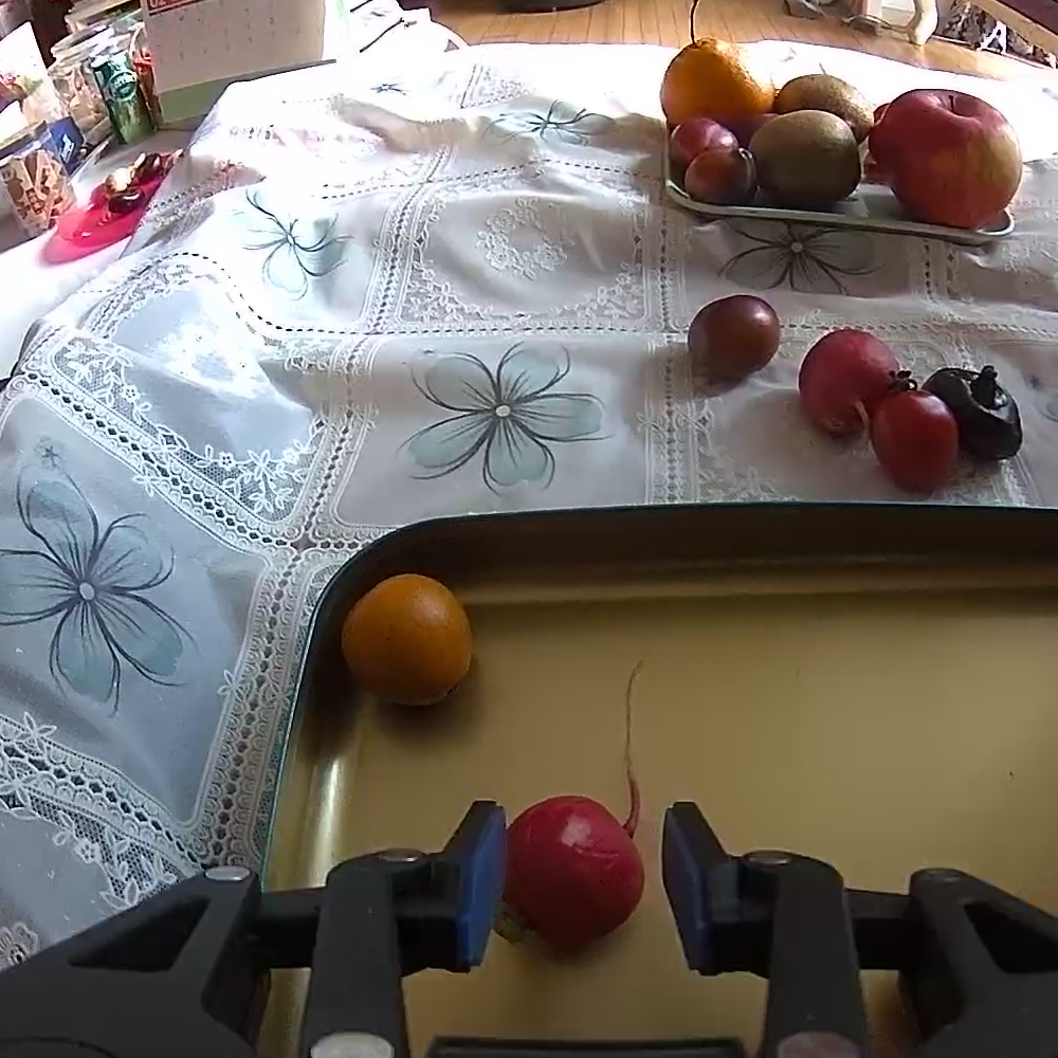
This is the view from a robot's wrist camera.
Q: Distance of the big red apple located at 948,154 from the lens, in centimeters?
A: 29.2 centimeters
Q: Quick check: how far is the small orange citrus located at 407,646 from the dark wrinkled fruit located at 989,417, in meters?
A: 0.220 meters
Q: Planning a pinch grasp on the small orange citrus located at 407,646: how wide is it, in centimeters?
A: 3.7 centimeters
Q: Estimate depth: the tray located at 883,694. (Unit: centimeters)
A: 22.9 centimeters
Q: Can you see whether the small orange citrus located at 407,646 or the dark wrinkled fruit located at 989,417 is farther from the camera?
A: the dark wrinkled fruit
